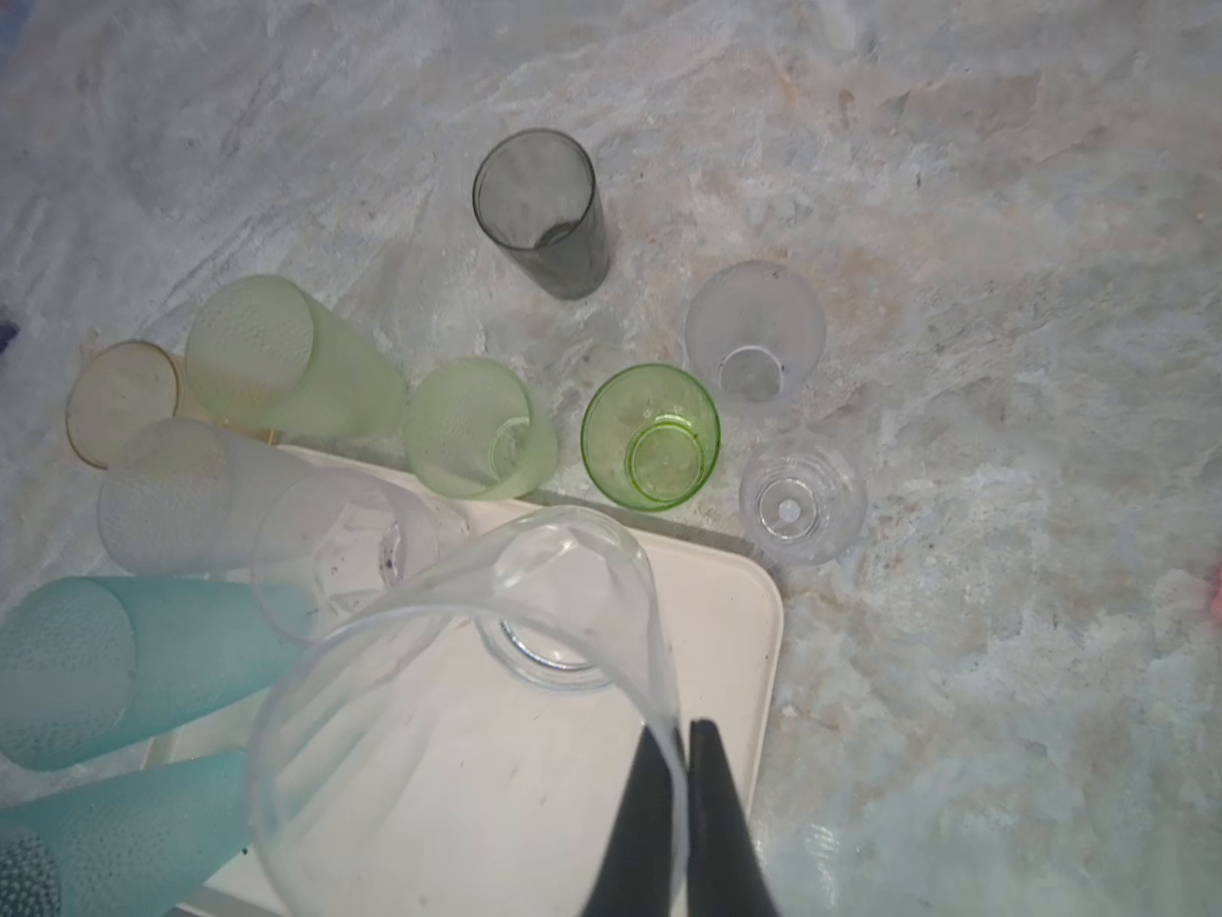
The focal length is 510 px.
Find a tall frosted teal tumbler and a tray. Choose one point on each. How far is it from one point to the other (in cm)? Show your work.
Tall frosted teal tumbler: at (117, 657), depth ≈ 22.9 cm
Tray: at (719, 594), depth ≈ 32.3 cm
Difference in the image plane ≈ 27.5 cm
Depth difference = 32.3 − 22.9 = 9.4 cm
Distance = √(difference in the image plane² + depth difference²) = √(27.5² + 9.4²) = 29.1 cm
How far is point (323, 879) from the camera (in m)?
0.09
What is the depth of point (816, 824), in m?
0.30
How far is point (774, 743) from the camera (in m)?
0.31
